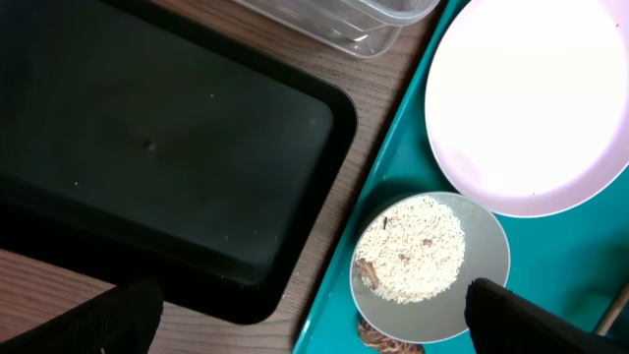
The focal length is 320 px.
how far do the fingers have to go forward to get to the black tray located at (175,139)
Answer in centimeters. That'd be 16.0 cm.
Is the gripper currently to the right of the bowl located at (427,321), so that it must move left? no
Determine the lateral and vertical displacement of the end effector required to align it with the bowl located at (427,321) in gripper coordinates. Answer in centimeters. Shift 9.1 cm to the right and 14.5 cm down.
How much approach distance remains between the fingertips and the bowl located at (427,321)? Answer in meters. Around 0.110 m to go.
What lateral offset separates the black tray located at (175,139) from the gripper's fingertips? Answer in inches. It's 4.2 in to the left.
